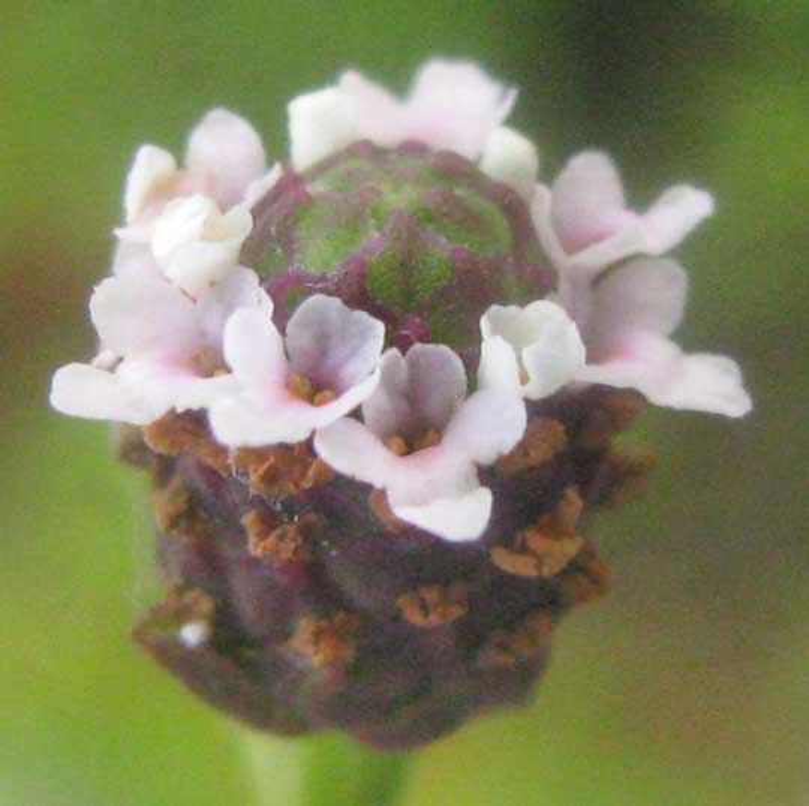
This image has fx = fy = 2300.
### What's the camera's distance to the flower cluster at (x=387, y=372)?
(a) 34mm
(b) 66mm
(a)

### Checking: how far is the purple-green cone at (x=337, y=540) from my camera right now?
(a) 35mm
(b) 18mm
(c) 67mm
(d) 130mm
(a)

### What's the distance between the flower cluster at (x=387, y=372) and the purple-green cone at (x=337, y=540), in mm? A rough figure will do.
3mm

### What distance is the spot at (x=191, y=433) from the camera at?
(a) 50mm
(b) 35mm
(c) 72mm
(b)

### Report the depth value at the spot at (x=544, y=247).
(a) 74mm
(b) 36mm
(b)

